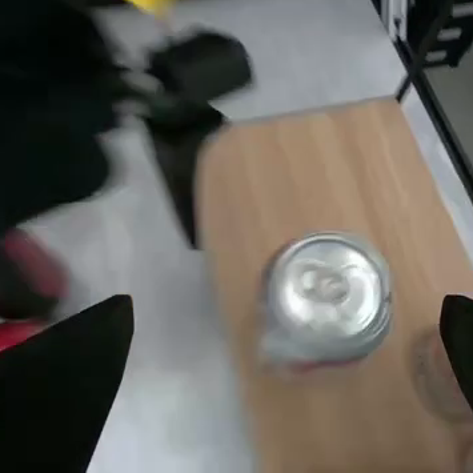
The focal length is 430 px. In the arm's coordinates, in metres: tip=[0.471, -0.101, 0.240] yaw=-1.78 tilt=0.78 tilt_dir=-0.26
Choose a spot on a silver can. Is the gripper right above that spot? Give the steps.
Silver can: pixel (327, 279)
Going straight down, the gripper lands at: (247, 389)
Gap right in the image ≈ 0.029 m
Gap up in the image ≈ 0.035 m
Image right, in the arm's axes = (cos(yaw), sin(yaw)) = (cos(-1.78), sin(-1.78)) = (-0.208, -0.978)
Image up, in the arm's axes = (-sin(yaw), cos(yaw)) = (0.978, -0.208)
Move = gap right * image right + gap up * image up = 0.029 * (-0.208, -0.978) + 0.035 * (0.978, -0.208) = (0.028, -0.036) m
Target = tip + move = (0.471, -0.101) + (0.028, -0.036) = (0.499, -0.137) m
Distance to move = sqrt(0.028^2 + (-0.036)^2) = 0.046 m
Lined up (within 0.02 m)? 0.046 >= 0.02, so no
